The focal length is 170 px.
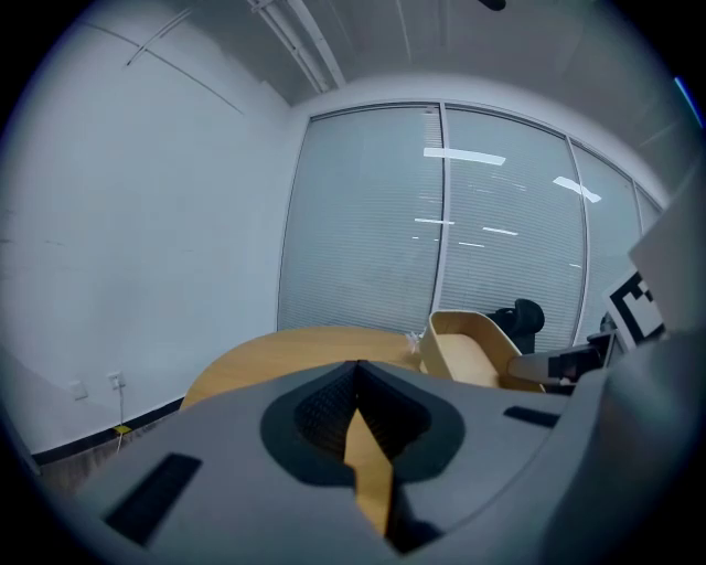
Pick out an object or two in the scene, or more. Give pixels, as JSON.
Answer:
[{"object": "container", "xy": [469, 347]}]

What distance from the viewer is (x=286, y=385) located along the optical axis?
2.87 inches

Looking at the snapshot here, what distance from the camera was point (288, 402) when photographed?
0.058m

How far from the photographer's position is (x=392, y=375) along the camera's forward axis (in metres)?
0.084

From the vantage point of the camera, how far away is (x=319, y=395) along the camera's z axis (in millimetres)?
69

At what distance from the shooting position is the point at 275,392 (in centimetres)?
6.6

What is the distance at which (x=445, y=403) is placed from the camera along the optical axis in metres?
0.055

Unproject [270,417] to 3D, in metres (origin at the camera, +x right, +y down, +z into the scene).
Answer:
(-0.029, 0.048, 0.047)

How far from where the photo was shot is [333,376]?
8.5 cm

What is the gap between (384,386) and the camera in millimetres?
79
